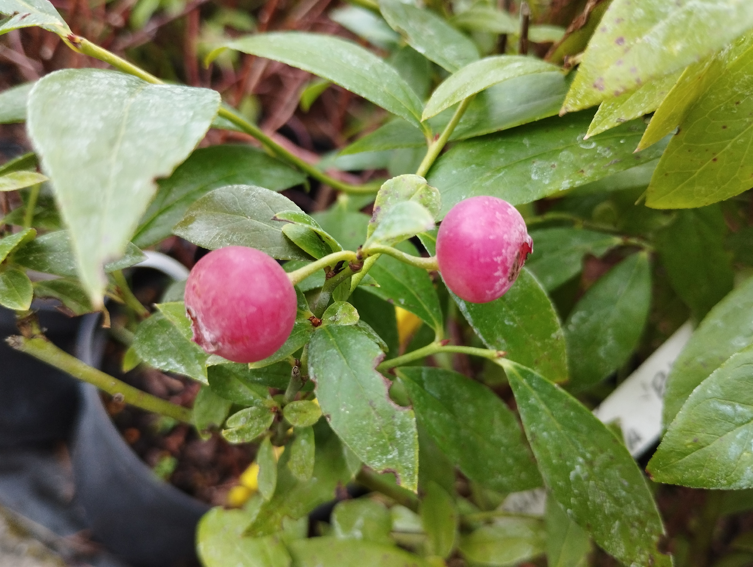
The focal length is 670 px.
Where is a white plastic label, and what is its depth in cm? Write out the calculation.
Location: (625, 411)
Edges: (529, 512), (691, 325)
Size in the image = sqrt((691 - 529)**2 + (512 - 325)**2) = 247 px
Actual size ~ 4.4 cm
Distance from the camera = focal length * actual size / size in the image = 670 * 4.4 / 247 = 11.9 cm
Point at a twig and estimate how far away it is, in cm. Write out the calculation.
Location: (96, 377)
Edges: (10, 336), (191, 421)
Size in the image = sqrt((191 - 10)**2 + (421 - 336)**2) = 200 px
Actual size ~ 2.9 cm
Distance from the camera = focal length * actual size / size in the image = 670 * 2.9 / 200 = 9.7 cm
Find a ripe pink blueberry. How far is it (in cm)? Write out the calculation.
Location: (239, 303)
Edges: (214, 251), (267, 356)
Size in the image = sqrt((267 - 214)**2 + (356 - 251)**2) = 118 px
Actual size ~ 1.2 cm
Distance from the camera = focal length * actual size / size in the image = 670 * 1.2 / 118 = 6.8 cm
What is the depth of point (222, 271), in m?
0.066
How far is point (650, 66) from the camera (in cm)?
6.4
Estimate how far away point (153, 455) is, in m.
0.164
